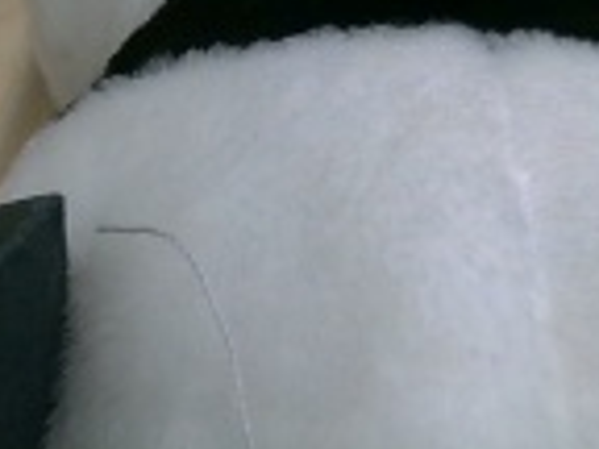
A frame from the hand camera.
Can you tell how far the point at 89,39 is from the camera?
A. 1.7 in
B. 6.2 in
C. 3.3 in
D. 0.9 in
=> B.
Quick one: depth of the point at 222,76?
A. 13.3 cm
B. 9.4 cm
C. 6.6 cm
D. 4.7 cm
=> B.
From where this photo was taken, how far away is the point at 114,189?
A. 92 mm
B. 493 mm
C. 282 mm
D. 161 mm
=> A.
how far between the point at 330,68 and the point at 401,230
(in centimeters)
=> 2.1 cm.
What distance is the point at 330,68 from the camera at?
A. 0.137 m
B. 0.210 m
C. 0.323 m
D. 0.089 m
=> D.
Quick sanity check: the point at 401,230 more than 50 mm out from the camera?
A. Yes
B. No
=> A.
